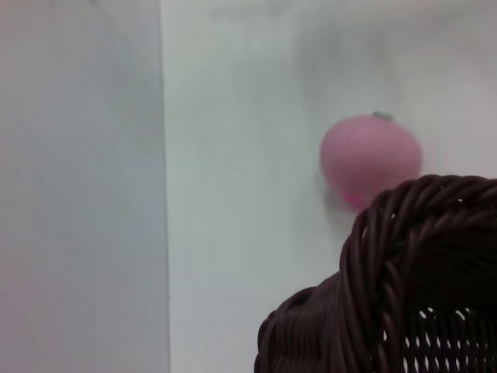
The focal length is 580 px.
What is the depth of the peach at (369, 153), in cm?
37.9
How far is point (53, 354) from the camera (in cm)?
31.6
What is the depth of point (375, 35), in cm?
49.7
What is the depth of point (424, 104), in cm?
44.0
